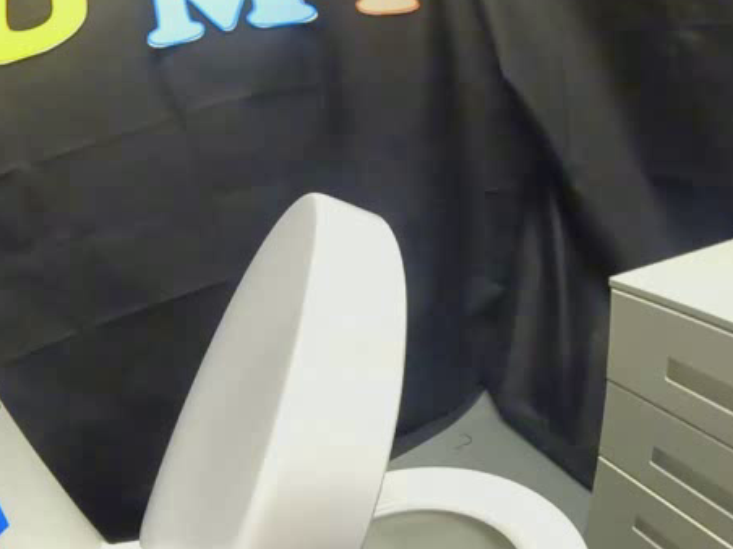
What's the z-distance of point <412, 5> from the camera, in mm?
I'd estimate 1193 millimeters.
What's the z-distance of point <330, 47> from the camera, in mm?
I'd estimate 1138 millimeters.
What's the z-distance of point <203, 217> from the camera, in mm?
I'd estimate 1096 millimeters.
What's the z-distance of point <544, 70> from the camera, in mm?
I'd estimate 1147 millimeters.
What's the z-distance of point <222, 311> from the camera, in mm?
I'd estimate 1148 millimeters.
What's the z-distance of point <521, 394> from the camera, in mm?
I'd estimate 1496 millimeters.
